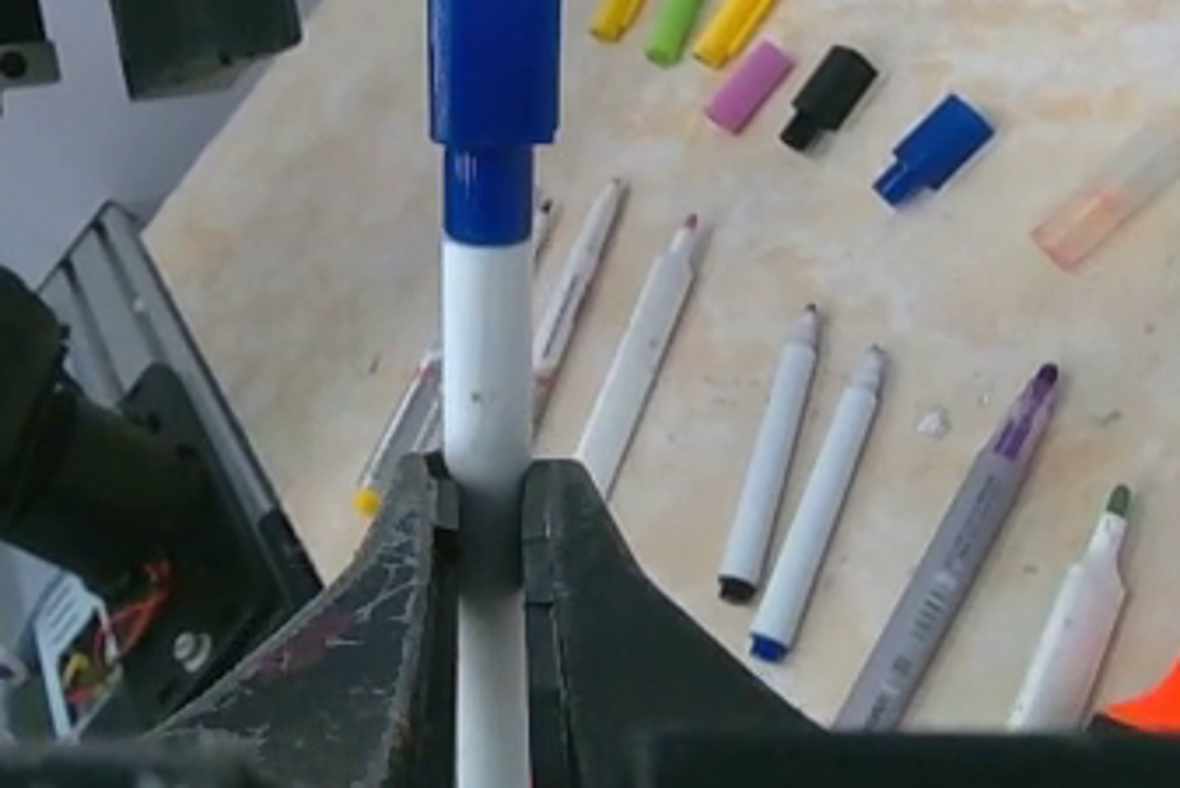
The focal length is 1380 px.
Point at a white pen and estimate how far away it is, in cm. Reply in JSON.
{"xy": [796, 369], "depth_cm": 36.5}
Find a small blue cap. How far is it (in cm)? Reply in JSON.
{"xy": [950, 134], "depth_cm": 36.6}
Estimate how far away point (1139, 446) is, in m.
0.294
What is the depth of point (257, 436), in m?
0.558
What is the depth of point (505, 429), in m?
0.138
